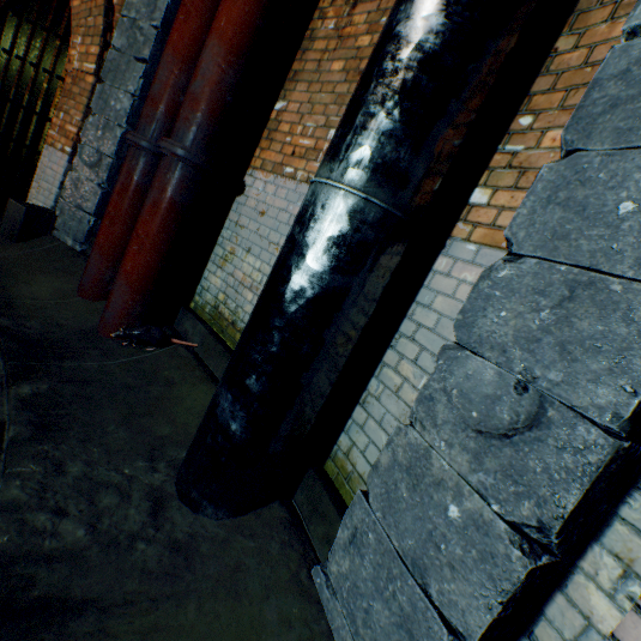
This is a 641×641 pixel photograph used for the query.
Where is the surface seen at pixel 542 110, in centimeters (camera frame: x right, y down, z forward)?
(99, -95, 181)

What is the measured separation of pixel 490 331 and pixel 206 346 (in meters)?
2.62

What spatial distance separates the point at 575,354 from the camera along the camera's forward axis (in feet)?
3.79

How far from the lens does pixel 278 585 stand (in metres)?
1.71

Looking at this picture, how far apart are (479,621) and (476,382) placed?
699mm

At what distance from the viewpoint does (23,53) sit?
7684mm

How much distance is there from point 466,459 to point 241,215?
9.94 ft

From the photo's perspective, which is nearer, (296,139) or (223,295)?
(296,139)

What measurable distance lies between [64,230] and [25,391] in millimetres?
3183

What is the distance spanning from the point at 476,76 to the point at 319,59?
2.16 m

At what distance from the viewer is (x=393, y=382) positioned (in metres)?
2.01

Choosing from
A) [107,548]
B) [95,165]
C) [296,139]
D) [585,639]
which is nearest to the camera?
[585,639]

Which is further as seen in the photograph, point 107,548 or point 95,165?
point 95,165

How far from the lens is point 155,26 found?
14.2 ft

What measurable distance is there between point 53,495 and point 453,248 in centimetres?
237

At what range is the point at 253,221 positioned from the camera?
3.53 m

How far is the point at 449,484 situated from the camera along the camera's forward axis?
1.34 meters

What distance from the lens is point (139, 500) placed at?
2.03m

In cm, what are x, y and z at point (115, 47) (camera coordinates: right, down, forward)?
(-250, -331, 452)

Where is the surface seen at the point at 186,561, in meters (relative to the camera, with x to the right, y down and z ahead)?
(-0.64, 1.15, 1.78)

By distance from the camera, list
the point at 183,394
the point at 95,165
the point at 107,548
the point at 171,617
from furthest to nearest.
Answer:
the point at 95,165 > the point at 183,394 > the point at 107,548 > the point at 171,617

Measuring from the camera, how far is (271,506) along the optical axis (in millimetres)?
2096

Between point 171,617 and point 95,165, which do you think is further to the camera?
point 95,165
